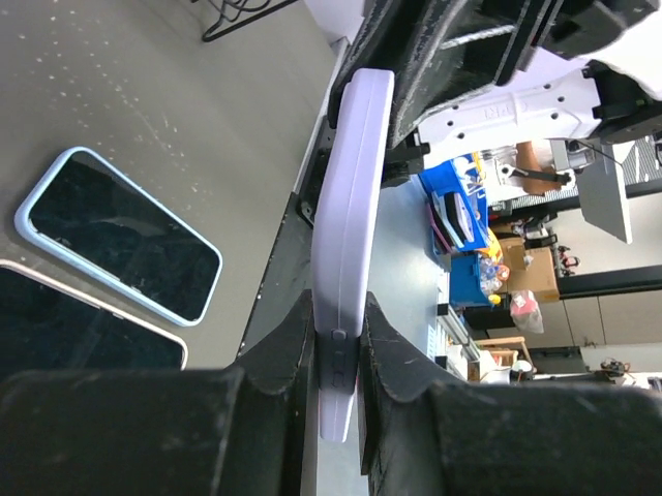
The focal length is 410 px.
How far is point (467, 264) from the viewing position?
3.025 m

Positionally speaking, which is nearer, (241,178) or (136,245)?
(136,245)

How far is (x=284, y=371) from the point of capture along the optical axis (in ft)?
0.250

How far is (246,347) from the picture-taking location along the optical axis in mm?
393

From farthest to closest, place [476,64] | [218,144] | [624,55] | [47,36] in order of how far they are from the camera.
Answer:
[218,144]
[624,55]
[47,36]
[476,64]

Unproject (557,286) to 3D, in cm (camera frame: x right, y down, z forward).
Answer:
(227.9, 39.3, 414.3)

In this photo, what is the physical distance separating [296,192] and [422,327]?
433mm

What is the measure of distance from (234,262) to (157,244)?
0.094 meters

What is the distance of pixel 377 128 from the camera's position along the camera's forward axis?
0.093 m

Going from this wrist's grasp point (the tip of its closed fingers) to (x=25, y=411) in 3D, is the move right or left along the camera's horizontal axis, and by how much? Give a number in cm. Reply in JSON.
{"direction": "left", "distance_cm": 2.6}

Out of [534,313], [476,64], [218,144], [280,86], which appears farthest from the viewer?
[534,313]

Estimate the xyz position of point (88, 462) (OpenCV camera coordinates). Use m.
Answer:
(-0.019, 0.016, 0.030)

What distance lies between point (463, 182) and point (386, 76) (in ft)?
3.061

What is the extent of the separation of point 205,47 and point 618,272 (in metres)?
4.721

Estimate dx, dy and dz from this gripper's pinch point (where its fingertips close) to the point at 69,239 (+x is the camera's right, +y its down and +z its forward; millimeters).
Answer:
(-174, -25, 110)

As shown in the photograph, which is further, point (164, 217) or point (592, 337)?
point (592, 337)

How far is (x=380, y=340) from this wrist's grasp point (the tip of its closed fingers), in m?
0.055

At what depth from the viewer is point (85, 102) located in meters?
0.295

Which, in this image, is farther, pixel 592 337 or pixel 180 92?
pixel 592 337

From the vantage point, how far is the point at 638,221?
4313 mm

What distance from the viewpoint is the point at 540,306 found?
4.259 m

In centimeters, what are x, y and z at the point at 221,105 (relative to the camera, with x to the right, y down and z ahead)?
(-12.1, -15.1, 42.4)

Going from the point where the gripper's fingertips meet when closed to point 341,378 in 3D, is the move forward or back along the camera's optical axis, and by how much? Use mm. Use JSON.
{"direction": "back", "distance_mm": 43}

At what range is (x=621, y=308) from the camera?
4.012 meters

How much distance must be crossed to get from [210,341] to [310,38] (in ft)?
1.616

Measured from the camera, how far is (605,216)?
3.294 ft

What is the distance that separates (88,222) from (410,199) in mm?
693
